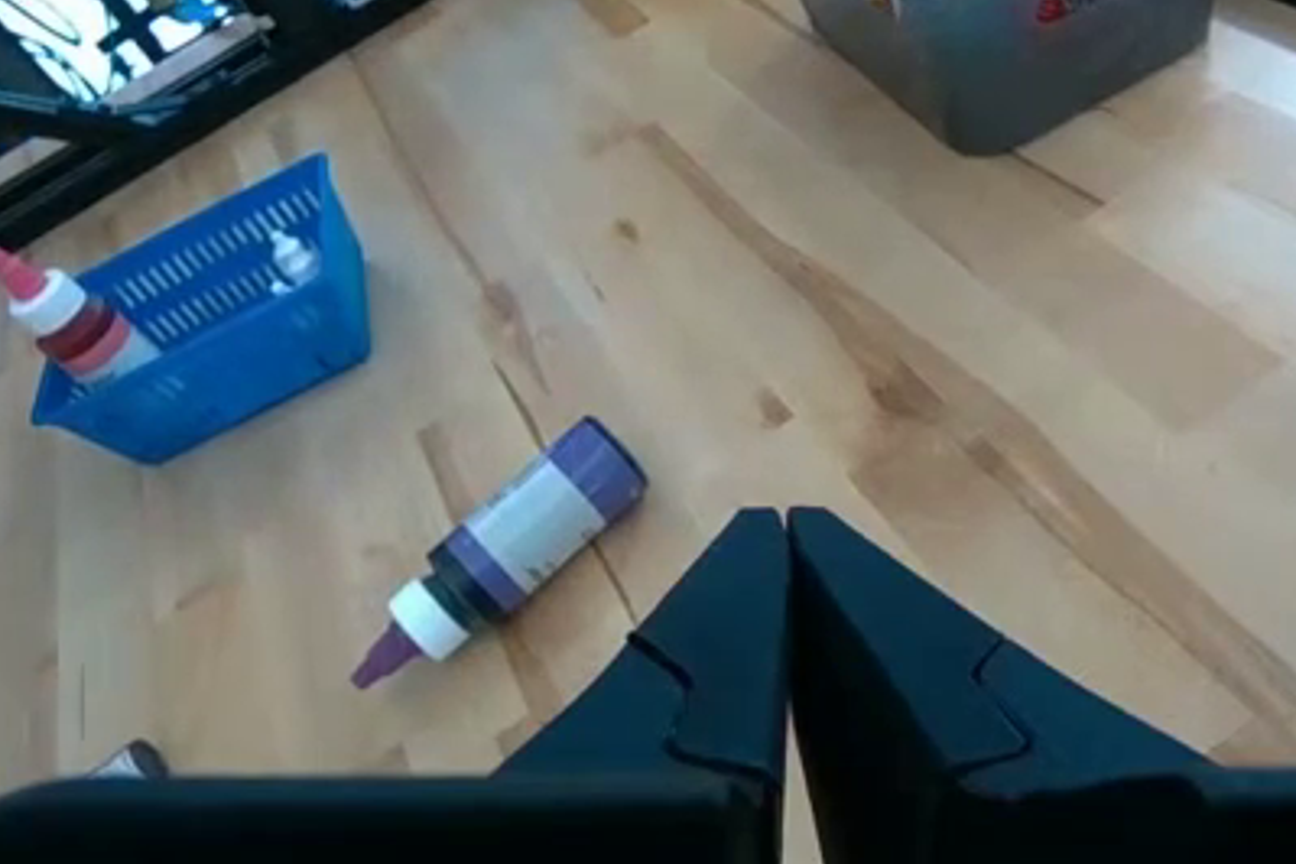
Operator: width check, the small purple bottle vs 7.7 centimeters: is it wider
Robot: no
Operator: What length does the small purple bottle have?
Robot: 12.1 centimeters
